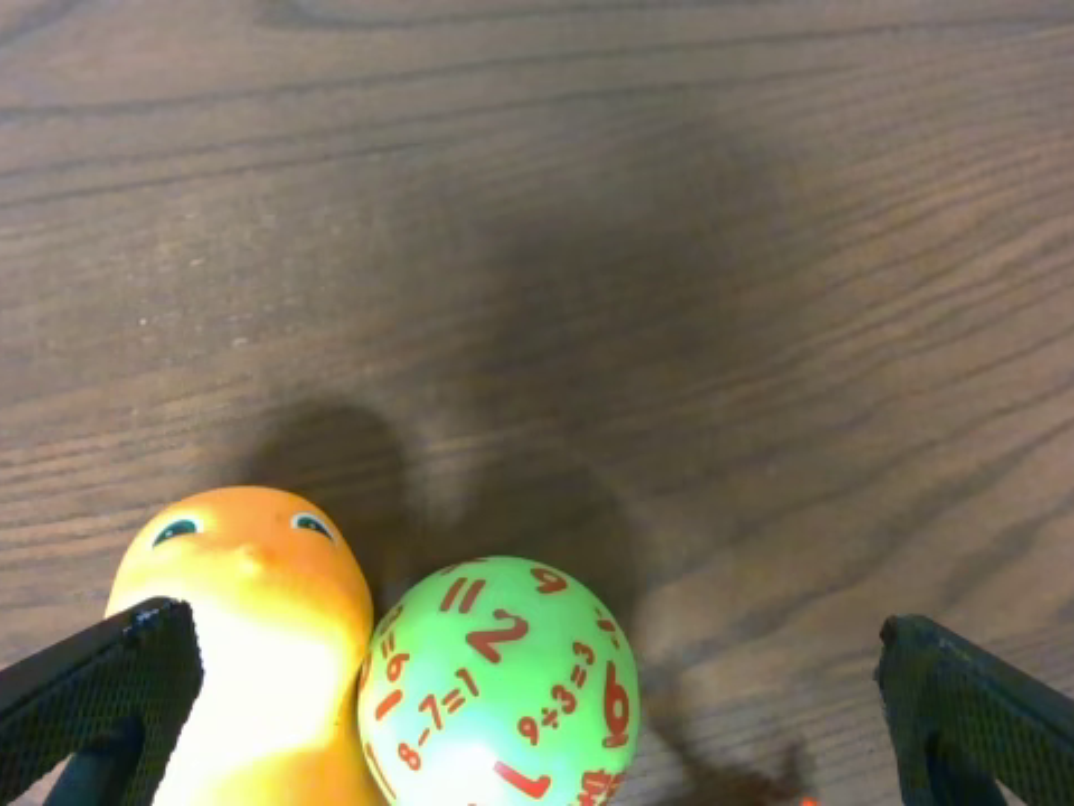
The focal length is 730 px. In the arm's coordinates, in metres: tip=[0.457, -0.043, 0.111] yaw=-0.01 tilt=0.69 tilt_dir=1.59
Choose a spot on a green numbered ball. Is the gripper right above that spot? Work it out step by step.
Green numbered ball: at (497, 706)
Where the gripper would land: (539, 640)
Offset right in the image: about -0.008 m
Offset up in the image: about -0.013 m
Image right, in the arm's axes = (cos(yaw), sin(yaw)) = (cos(-0.01), sin(-0.01)) = (1.000, -0.010)
Image up, in the arm's axes = (-sin(yaw), cos(yaw)) = (0.010, 1.000)
Move = offset right * image right + offset up * image up = -0.008 * (1.000, -0.010) + (-0.013) * (0.010, 1.000) = (-0.008, -0.013) m
Goal = tip + move = (0.457, -0.043) + (-0.008, -0.013) = (0.449, -0.056) m
Length of the move = sqrt((-0.008)^2 + (-0.013)^2) = 0.015 m
Lined up (within 0.02 m)? 0.015 < 0.02, so yes
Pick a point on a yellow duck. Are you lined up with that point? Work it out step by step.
Yellow duck: at (242, 551)
Where the gripper would land: (539, 640)
Offset right in the image: about -0.064 m
Offset up in the image: about 0.017 m
Image right, in the arm's axes = (cos(yaw), sin(yaw)) = (cos(-0.01), sin(-0.01)) = (1.000, -0.010)
Image up, in the arm's axes = (-sin(yaw), cos(yaw)) = (0.010, 1.000)
Move = offset right * image right + offset up * image up = -0.064 * (1.000, -0.010) + 0.017 * (0.010, 1.000) = (-0.064, 0.018) m
Goal = tip + move = (0.457, -0.043) + (-0.064, 0.018) = (0.393, -0.025) m
Length of the move = sqrt((-0.064)^2 + 0.018^2) = 0.066 m
Lined up (within 0.02 m)? 0.066 >= 0.02, so no
